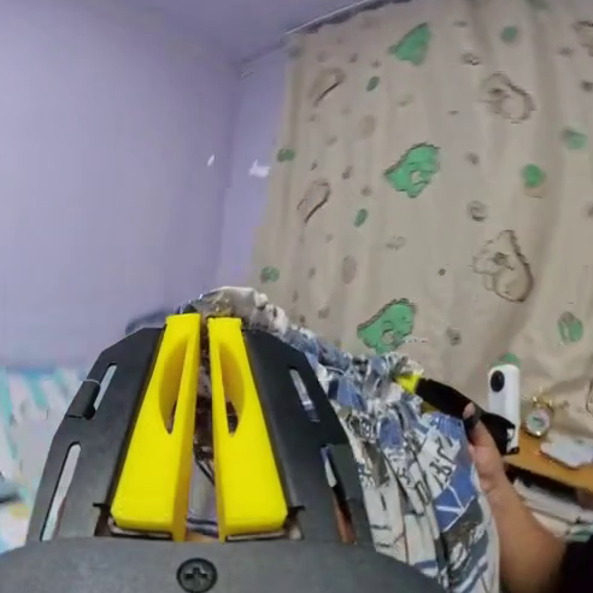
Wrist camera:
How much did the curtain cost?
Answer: Can't tell from the photo
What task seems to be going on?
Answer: Handling a piece of clothing
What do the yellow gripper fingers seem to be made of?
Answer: They seem to be made of plastic.
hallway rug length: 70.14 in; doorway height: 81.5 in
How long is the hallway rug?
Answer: The hallway rug is 70.14 in long.
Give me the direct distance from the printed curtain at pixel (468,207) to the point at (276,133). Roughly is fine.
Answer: approx 4 feet
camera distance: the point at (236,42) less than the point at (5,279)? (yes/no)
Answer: No
